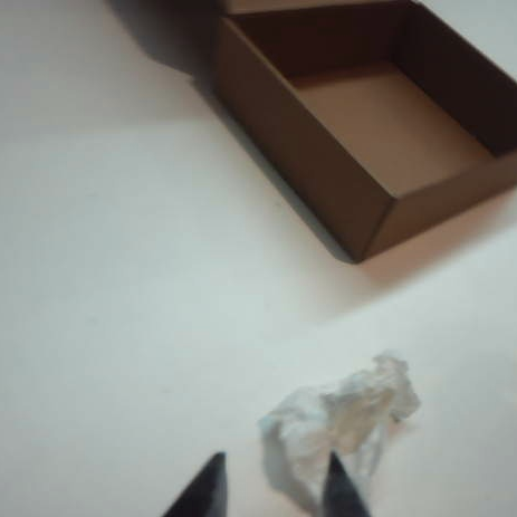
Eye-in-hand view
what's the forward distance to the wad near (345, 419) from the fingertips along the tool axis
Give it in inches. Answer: 4.3 inches
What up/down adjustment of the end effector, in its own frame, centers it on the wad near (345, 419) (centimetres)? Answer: 9.7 centimetres down
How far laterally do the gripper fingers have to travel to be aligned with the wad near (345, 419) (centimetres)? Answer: 1.7 centimetres to the right
